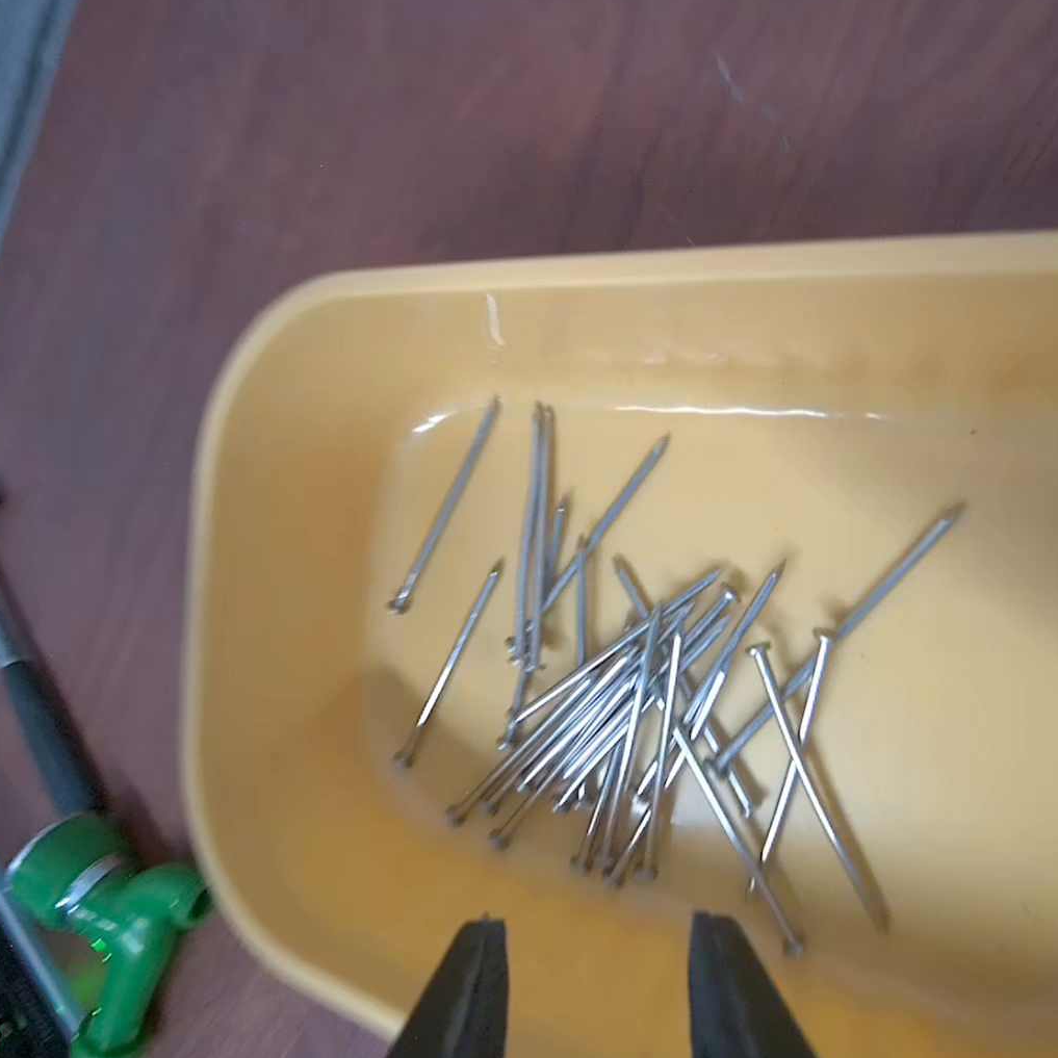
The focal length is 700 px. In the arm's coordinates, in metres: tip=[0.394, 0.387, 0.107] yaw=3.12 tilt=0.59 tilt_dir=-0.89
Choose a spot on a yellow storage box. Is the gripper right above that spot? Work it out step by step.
Yellow storage box: at (201, 711)
Spot straight below the gripper: (752, 764)
Gap right in the image ≈ -0.136 m
Gap up in the image ≈ 0.012 m
Image right, in the arm's axes = (cos(yaw), sin(yaw)) = (cos(3.12), sin(3.12)) = (-1.000, 0.022)
Image up, in the arm's axes = (-sin(yaw), cos(yaw)) = (-0.022, -1.000)
Move = gap right * image right + gap up * image up = -0.136 * (-1.000, 0.022) + 0.012 * (-0.022, -1.000) = (0.136, -0.015) m
New position = tip + move = (0.394, 0.387) + (0.136, -0.015) = (0.530, 0.372) m
Distance to move = sqrt(0.136^2 + (-0.015)^2) = 0.137 m
Lined up (within 0.02 m)? 0.137 >= 0.02, so no
